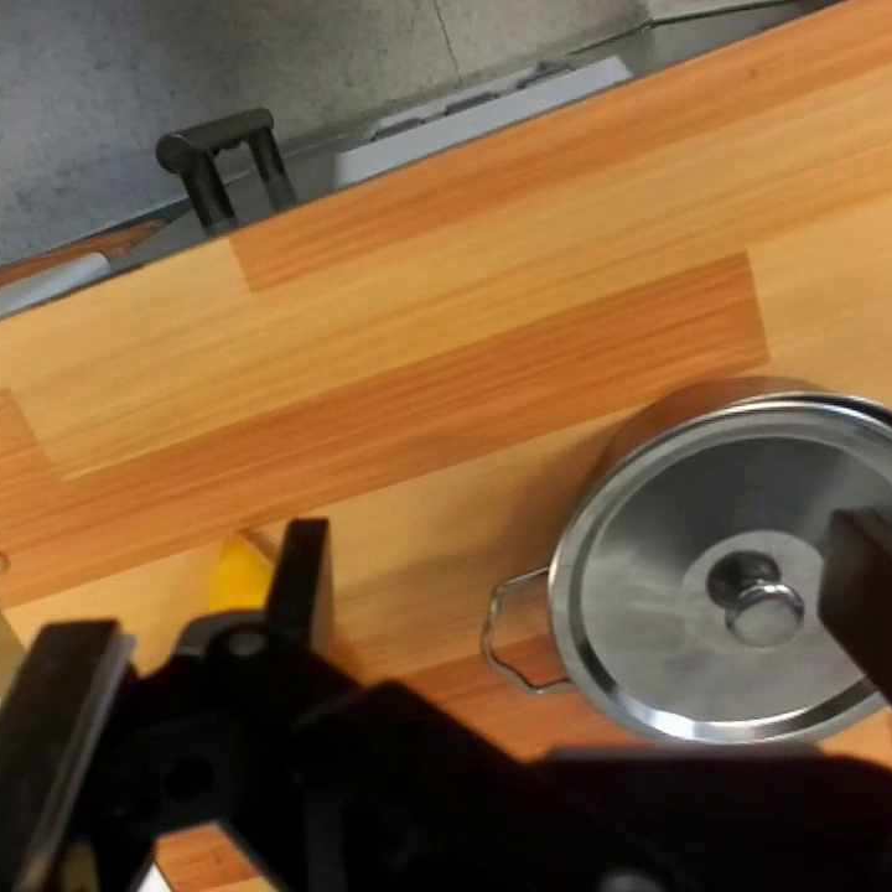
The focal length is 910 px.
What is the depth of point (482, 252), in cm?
22.2
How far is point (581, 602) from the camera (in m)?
0.227
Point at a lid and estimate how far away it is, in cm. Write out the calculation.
Position in the image: (700, 652)
Edges: (636, 729), (879, 406)
Span in pixels = sqrt((879 - 636)**2 + (729 - 406)**2) = 404 px
True span ~ 9.8 cm
Depth = focal length * true span / span in pixels = 910 * 9.8 / 404 = 22.1 cm
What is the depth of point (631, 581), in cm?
22.3
